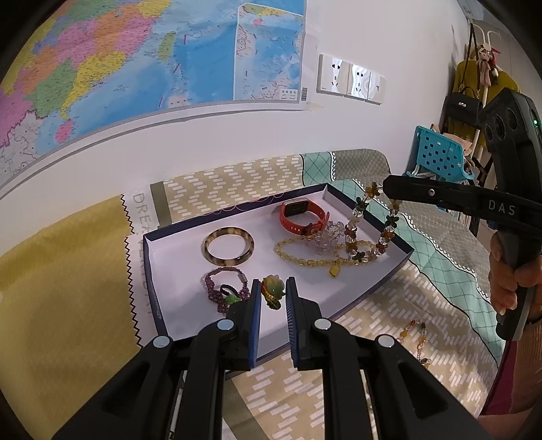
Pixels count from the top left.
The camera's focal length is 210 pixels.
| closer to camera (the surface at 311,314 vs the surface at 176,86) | surface at 311,314 |
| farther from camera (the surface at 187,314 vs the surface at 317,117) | surface at 317,117 |
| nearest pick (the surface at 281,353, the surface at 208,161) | surface at 281,353 |
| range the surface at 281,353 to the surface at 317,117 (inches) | 16.9 |
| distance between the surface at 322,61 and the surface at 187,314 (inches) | 18.8 |
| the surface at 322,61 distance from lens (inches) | 11.8 |
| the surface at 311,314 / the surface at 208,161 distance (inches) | 12.4 |
